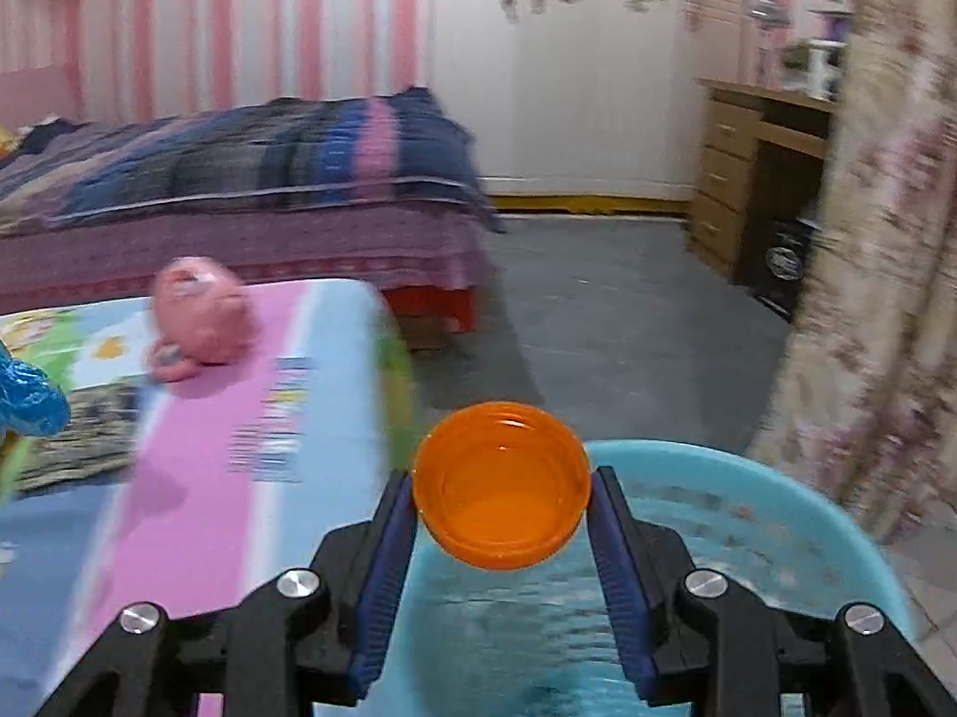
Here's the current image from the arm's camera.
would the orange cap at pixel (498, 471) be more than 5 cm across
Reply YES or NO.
NO

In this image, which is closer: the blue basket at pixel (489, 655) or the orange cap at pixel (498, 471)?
the orange cap

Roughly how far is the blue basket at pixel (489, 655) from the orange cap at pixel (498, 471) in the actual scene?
approximately 26.8 cm

